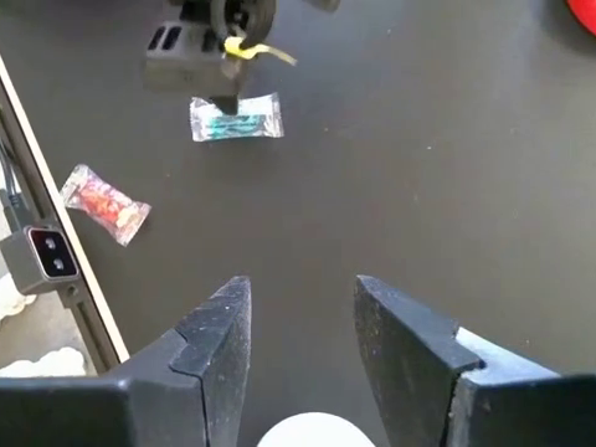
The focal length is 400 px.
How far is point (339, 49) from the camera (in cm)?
36.0
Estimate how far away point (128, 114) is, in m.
0.360
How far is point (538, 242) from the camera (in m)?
0.340
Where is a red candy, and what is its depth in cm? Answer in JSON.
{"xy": [107, 203], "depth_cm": 35.1}
